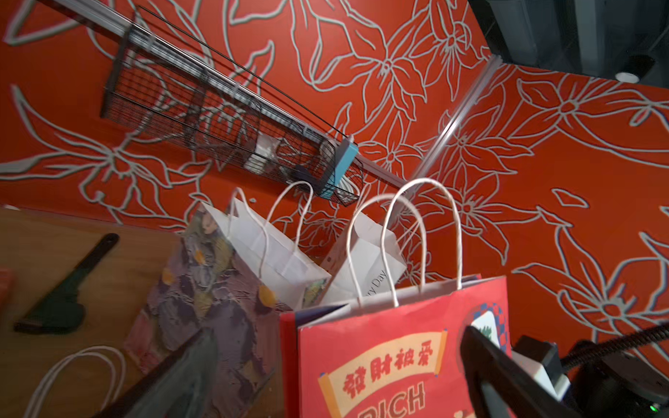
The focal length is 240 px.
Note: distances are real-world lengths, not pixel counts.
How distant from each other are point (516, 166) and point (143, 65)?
100.7 cm

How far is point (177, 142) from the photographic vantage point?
22.07 inches

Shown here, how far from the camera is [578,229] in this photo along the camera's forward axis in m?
0.639

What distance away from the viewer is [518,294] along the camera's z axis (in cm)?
70.9

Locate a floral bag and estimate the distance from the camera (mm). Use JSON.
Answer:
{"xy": [210, 291], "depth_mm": 334}

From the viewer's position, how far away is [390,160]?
929mm

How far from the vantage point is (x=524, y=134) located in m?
0.773

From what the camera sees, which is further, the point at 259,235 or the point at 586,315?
the point at 586,315

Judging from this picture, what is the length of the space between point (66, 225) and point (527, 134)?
1219 millimetres

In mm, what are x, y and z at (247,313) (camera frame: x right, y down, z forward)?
(-109, 122, 314)

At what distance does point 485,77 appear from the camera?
2.933 feet

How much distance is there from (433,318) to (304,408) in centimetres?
10.3

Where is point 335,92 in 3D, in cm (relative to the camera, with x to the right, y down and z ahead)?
(0.3, -30.8, 67.9)

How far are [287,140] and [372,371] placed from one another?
604 mm

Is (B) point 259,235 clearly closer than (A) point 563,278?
Yes

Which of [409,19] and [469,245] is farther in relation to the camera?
[469,245]

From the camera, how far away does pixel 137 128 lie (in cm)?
51.3

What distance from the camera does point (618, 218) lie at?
58.8cm
